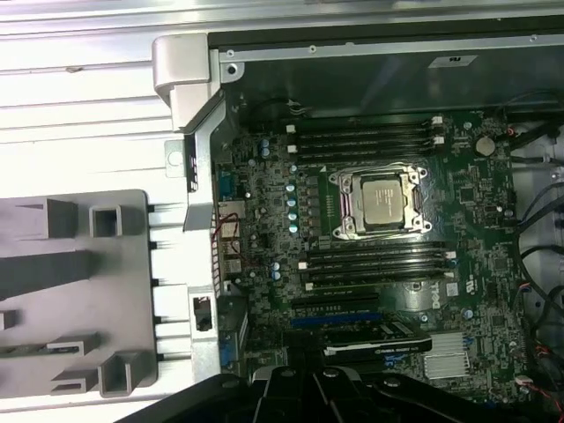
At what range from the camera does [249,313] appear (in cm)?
35.3

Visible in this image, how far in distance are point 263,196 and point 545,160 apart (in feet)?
0.999

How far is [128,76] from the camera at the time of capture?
0.379 meters

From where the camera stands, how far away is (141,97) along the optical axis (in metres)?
0.378

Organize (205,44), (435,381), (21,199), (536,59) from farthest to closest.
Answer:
1. (435,381)
2. (21,199)
3. (536,59)
4. (205,44)

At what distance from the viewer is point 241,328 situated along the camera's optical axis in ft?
0.942

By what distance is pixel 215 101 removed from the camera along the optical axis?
0.720ft

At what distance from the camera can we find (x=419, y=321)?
35.6cm

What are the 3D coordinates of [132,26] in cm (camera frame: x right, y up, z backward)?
(-16.3, 20.9, -38.0)

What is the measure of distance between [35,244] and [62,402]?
0.169 meters

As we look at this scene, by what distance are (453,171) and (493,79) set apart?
0.103m

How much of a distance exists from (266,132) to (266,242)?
0.113 meters

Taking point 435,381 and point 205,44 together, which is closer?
point 205,44

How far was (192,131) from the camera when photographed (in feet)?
0.728

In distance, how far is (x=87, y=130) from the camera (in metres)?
0.376

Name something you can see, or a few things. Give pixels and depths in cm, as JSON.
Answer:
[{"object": "CPU socket", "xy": [381, 201], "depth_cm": 35.1}, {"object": "green motherboard", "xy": [476, 219], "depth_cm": 36.0}]

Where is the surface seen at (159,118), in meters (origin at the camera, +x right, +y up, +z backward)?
(-0.131, 0.107, -0.378)

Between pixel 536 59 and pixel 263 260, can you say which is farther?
pixel 263 260
